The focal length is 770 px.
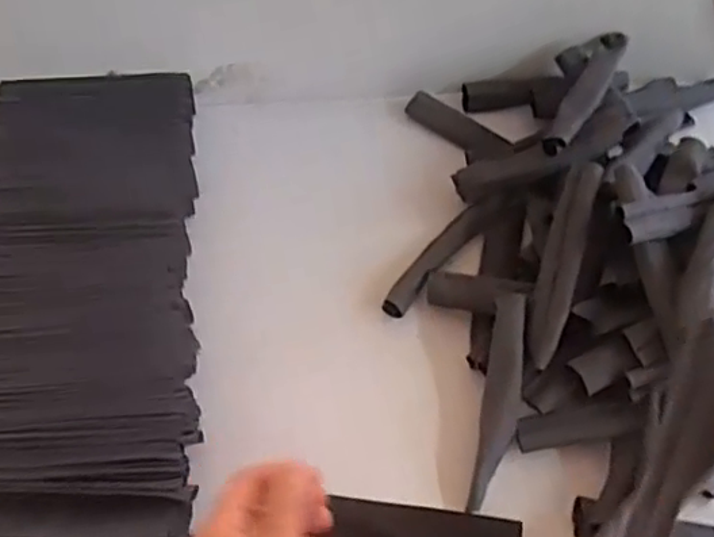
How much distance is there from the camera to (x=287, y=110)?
0.862 meters

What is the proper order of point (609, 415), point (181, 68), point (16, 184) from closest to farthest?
point (609, 415)
point (16, 184)
point (181, 68)

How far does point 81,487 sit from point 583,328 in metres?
0.431

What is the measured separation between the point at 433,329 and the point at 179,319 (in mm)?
233

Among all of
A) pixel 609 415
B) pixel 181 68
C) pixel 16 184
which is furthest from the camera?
pixel 181 68

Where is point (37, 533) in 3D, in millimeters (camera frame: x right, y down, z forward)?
(-252, 209, 606)

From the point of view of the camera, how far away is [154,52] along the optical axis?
80.4cm

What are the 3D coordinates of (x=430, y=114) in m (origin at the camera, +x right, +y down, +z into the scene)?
(0.081, -0.169, 0.846)

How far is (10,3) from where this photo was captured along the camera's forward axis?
73.3 centimetres

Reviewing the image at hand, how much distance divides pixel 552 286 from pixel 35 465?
1.486 feet

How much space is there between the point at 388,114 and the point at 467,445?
0.385m

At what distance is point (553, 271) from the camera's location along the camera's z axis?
0.676 m

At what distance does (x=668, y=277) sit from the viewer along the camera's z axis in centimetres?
64.1

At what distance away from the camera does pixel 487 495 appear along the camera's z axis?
63.9 cm

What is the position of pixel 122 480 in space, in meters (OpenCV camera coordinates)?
(-0.187, 0.170, 0.613)

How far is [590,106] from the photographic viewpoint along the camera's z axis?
73.8cm

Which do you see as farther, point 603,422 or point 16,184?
point 16,184

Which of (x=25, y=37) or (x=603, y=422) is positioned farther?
(x=25, y=37)

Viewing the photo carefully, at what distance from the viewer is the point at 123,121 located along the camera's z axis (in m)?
0.774

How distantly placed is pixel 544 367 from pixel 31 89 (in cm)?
58.8

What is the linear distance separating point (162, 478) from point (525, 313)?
1.099 feet

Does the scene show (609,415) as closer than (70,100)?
Yes

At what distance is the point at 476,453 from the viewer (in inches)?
25.74
